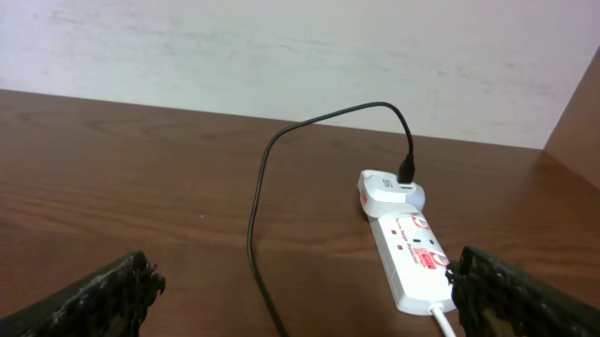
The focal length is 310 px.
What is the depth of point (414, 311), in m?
0.266
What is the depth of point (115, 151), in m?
0.443
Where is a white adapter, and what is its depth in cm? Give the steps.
Pixel: (392, 200)
Endpoints: (383, 172), (432, 313)
Size in the image = √((432 - 383)² + (313 - 172)²) = 149 px
Actual size ≈ 15.7 cm
Depth = focal length · actual size / size in the image = 310 · 15.7 / 149 = 32.7 cm
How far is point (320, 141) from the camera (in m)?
0.534
